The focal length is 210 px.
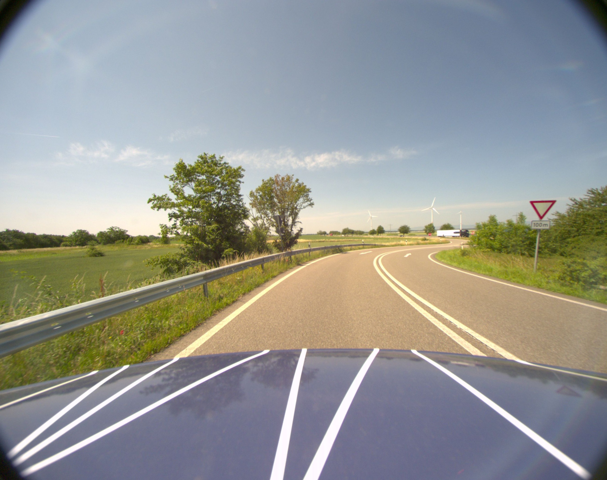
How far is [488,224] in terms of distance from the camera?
25879 mm

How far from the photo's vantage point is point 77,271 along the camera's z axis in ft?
99.8

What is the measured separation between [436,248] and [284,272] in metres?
31.1

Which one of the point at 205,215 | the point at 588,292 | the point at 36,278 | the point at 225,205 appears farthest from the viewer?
the point at 36,278

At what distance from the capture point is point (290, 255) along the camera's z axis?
12875 mm

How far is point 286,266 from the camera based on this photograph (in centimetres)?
1062

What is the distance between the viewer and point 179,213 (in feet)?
32.0

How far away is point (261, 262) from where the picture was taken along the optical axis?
8946mm

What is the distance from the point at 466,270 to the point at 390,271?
4.16 meters

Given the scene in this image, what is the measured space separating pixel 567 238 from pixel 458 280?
3104 cm

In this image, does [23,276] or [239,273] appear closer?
[239,273]

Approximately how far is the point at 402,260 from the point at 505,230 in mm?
18430

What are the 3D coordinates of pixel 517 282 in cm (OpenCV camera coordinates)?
(788, 148, 788)

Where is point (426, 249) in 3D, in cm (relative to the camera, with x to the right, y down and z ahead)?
(1774, 104, 3107)

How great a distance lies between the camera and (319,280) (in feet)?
28.0

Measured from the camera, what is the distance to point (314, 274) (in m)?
10.0

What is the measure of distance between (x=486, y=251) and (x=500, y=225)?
137 inches

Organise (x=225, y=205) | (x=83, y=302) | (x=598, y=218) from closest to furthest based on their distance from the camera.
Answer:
(x=225, y=205) → (x=83, y=302) → (x=598, y=218)

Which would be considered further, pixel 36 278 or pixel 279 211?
pixel 36 278

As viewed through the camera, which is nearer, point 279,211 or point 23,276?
point 279,211

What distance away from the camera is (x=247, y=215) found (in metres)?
15.3

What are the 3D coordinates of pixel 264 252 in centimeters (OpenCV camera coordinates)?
(-315, 78, 1691)

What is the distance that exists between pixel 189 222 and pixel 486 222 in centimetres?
3207
